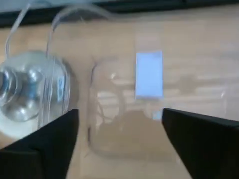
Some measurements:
1. Could you tell me the width of the white block at pixel (149, 74)?
1.4 in
2. What's the biggest dimension of the white block at pixel (149, 74)?
2.5 in
